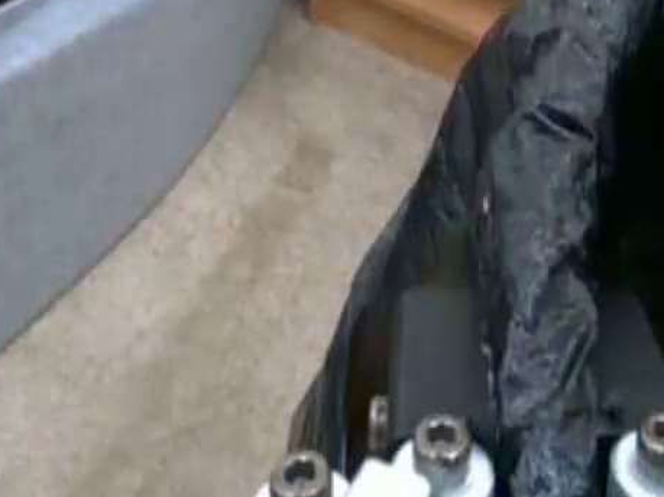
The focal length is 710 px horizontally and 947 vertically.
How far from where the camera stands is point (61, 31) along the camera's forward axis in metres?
0.55

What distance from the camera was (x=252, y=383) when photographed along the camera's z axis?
0.60 m

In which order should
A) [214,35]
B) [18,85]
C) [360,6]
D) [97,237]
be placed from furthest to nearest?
1. [360,6]
2. [214,35]
3. [97,237]
4. [18,85]

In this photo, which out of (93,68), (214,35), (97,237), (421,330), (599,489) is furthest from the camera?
(214,35)

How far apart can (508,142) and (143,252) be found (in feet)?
1.97

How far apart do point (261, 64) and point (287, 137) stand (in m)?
0.12

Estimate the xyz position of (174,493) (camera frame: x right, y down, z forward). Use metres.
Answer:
(-0.112, 0.133, 0.535)

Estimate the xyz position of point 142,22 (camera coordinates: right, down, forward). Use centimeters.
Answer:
(-15.0, -13.7, 60.9)

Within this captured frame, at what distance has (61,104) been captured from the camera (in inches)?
21.92

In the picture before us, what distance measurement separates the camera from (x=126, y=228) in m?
0.68

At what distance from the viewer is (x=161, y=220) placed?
70.6 cm

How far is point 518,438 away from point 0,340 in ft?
1.85

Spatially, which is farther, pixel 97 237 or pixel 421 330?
pixel 97 237

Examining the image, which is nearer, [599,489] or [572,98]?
[599,489]

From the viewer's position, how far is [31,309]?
600 mm

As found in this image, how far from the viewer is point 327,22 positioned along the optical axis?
98.5cm

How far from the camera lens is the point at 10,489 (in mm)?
522

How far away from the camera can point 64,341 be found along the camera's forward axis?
0.60 m

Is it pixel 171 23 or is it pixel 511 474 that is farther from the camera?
pixel 171 23

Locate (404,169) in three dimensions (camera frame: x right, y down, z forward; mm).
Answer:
(85, -68, 812)

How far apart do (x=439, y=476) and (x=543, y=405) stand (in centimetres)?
1.7

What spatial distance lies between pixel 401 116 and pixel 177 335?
0.38 metres

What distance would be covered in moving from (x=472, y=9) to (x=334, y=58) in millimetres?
192
